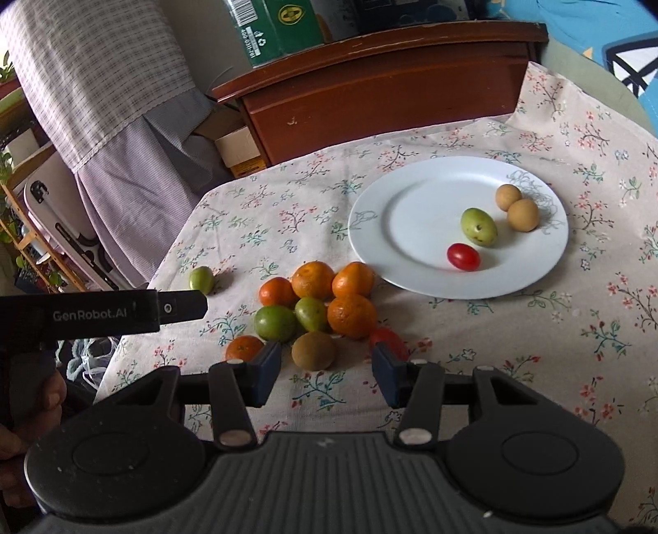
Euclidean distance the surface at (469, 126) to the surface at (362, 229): 267 mm.
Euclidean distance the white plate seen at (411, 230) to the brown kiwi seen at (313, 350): 143 mm.
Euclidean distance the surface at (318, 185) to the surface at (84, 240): 711 mm.
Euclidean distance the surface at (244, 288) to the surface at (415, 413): 253 mm.
